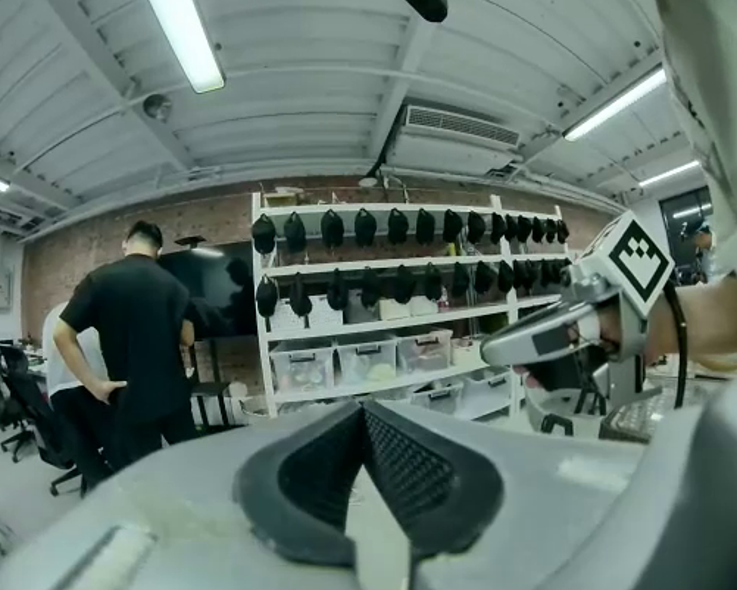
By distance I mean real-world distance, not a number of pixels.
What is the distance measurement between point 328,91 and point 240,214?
135.7cm

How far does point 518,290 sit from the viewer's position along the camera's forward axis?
2005 millimetres

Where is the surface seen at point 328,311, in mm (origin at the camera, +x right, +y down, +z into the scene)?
(-257, 107, 1421)

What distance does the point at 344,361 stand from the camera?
1.436m

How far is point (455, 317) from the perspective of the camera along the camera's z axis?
1588 mm

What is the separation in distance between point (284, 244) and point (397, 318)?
1207 mm

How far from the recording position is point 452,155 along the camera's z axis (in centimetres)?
190.1

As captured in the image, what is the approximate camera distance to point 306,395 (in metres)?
1.357

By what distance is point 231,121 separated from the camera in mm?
1426

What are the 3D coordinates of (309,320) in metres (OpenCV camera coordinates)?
(-0.381, 0.165, 1.404)

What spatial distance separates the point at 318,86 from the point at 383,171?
98.7 centimetres

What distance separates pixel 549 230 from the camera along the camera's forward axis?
1.775 meters

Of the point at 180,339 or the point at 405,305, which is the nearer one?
the point at 180,339

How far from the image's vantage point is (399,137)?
1.662 meters

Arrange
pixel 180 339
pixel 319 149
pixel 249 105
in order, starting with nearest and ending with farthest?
pixel 180 339
pixel 249 105
pixel 319 149

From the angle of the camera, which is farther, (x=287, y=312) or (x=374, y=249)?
(x=374, y=249)

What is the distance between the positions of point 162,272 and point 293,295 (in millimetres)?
728

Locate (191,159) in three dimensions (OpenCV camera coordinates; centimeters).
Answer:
(-183.3, -141.9, 168.3)

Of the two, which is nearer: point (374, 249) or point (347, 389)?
point (347, 389)

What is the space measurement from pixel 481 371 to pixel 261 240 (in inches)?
74.85

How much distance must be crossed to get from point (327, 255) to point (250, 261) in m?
0.703

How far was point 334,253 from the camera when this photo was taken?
1.976m

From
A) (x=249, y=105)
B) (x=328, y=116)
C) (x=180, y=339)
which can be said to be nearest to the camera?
(x=180, y=339)
